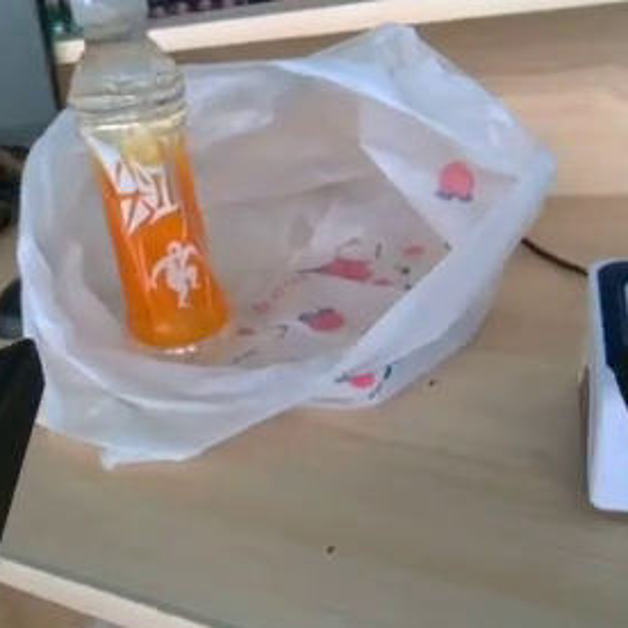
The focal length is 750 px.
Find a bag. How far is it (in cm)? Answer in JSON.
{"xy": [342, 265], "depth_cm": 58.8}
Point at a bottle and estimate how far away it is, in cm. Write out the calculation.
Pixel: (126, 98)
Endpoints: (97, 175), (186, 157)
Size in pixels = sqrt((186 - 97)^2 + (175 - 157)^2) = 91 px
Real size ≈ 5.3 cm
Depth = focal length * real size / size in pixels = 750 * 5.3 / 91 = 43.7 cm
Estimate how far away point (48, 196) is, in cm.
47.3
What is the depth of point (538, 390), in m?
0.40
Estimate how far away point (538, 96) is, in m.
0.62
